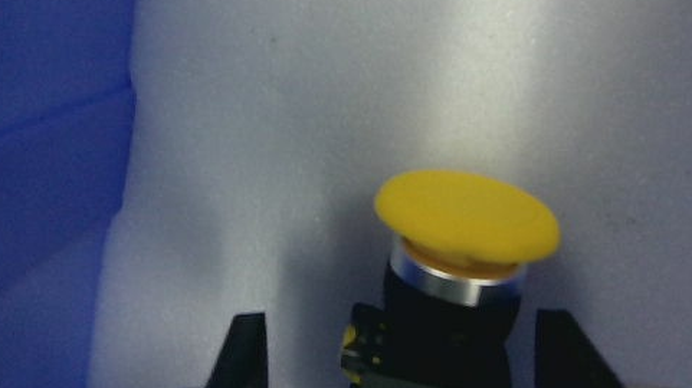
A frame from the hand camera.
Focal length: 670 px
the yellow mushroom-capped push-button left or right of hand = right
camera-to-yellow mushroom-capped push-button distance = 14.2 centimeters
